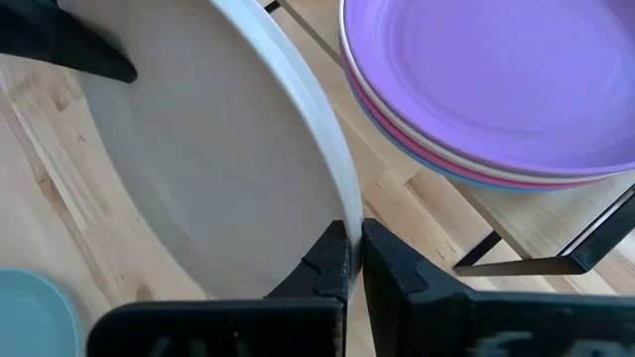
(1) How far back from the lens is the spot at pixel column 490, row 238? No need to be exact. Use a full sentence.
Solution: Measured from the camera, the spot at pixel column 490, row 238 is 33 centimetres away.
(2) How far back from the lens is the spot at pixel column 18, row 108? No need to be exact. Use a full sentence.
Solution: Measured from the camera, the spot at pixel column 18, row 108 is 40 centimetres away.
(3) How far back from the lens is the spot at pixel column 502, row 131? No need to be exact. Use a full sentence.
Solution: Measured from the camera, the spot at pixel column 502, row 131 is 17 centimetres away.
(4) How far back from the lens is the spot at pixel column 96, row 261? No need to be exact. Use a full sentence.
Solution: Measured from the camera, the spot at pixel column 96, row 261 is 34 centimetres away.
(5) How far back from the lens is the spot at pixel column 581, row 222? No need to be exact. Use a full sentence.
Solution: Measured from the camera, the spot at pixel column 581, row 222 is 19 centimetres away.
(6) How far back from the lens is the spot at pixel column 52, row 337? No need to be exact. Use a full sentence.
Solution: Measured from the camera, the spot at pixel column 52, row 337 is 32 centimetres away.
